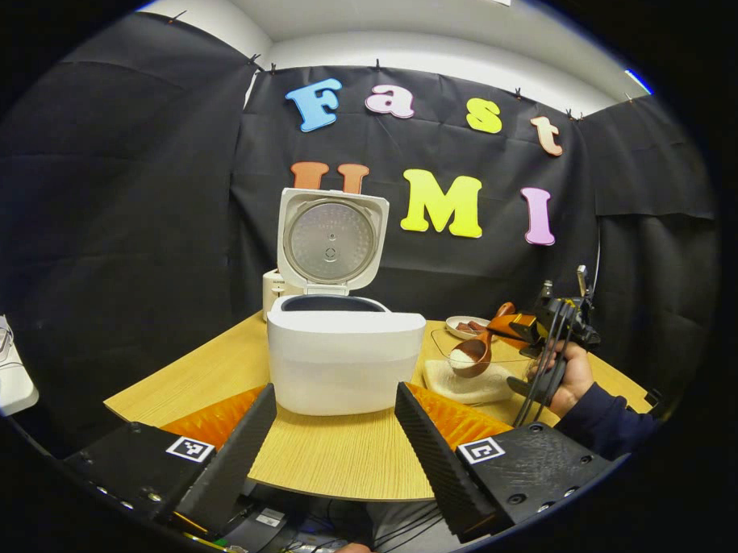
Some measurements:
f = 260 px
<question>For the rice cooker at (348, 357) and the tabletop at (210, 377), which is farther from the camera?</question>
<answer>The tabletop, it's more distant.</answer>
<question>please estimate depth for the point at (221, 108)
(in m)</question>
<answer>Around 0.691 metres.</answer>
<question>Estimate the camera's range to the point at (513, 265). (in m)</question>
<answer>Roughly 0.976 metres from the viewpoint.</answer>
<question>Along the viewing direction, how far away is the point at (203, 375), in m?</question>
<answer>The depth is 0.366 metres.</answer>
